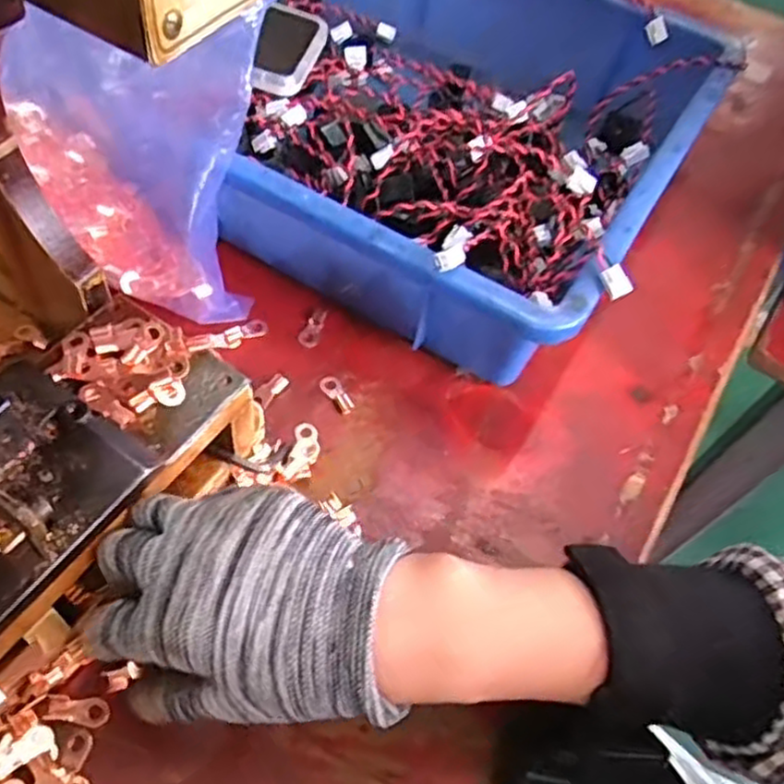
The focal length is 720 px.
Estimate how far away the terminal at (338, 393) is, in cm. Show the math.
Edges: (323, 377), (351, 412)
Real size ≈ 2.4 cm
Apparent size = √((351 − 323)² + (412 − 377)²) = 45 px
Distance = focal length × real size ÷ apparent size = 720 × 2.4 ÷ 45 = 38.4 cm
